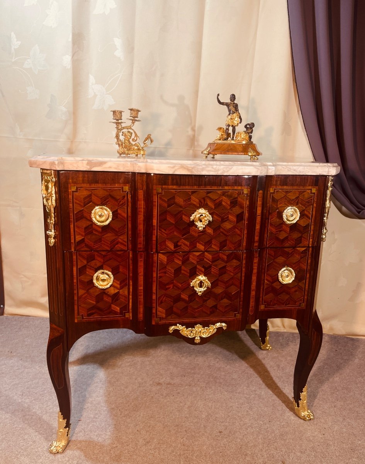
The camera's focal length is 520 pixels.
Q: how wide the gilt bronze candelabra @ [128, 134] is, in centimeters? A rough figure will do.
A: 12 centimetres
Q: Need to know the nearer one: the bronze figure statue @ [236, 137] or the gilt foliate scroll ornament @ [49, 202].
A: the gilt foliate scroll ornament
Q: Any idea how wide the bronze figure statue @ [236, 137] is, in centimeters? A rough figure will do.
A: 16 centimetres
